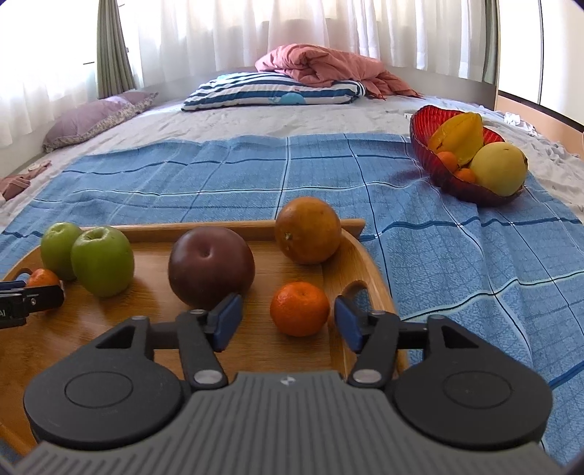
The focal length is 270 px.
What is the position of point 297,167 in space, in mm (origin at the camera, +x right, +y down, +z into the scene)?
(13, -97, 398)

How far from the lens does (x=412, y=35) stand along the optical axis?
1.109 meters

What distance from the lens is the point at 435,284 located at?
0.646 ft

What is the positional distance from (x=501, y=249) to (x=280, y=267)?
0.228m

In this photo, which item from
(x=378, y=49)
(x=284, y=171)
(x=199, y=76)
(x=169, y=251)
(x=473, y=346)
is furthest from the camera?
(x=199, y=76)

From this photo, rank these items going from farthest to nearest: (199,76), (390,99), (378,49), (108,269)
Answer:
(199,76) → (378,49) → (390,99) → (108,269)

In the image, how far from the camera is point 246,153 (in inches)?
17.64

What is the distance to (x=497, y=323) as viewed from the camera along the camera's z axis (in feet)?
0.510

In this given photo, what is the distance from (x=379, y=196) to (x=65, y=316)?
0.361m

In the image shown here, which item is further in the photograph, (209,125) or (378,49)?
(378,49)

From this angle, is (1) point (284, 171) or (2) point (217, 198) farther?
(1) point (284, 171)

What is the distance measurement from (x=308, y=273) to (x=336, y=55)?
98.5 centimetres

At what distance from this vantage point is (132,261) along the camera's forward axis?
198 mm

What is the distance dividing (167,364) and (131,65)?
70.18 inches

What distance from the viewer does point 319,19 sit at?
1.127m

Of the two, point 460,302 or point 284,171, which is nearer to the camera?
point 460,302

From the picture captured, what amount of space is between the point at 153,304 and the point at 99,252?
6.0 centimetres

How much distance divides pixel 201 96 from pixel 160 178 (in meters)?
0.743

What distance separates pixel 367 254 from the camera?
19.2 centimetres

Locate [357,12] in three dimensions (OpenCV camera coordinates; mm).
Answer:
(369, -1174, 1072)

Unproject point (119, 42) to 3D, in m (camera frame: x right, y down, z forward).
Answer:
(-0.986, -1.102, 1.056)

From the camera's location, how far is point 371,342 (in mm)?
73

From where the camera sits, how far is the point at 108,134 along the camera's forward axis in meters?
0.842
